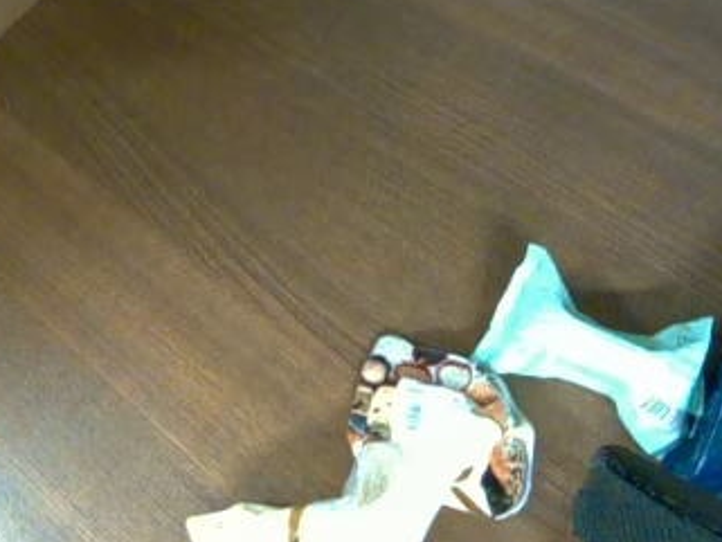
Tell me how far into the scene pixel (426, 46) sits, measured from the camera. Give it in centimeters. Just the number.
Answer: 57.0
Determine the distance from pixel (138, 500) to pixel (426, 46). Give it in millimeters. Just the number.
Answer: 387
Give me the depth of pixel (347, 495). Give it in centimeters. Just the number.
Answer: 39.9
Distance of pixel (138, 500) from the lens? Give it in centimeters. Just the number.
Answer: 43.3
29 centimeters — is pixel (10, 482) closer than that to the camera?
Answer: no
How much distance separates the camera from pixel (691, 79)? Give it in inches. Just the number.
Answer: 21.7
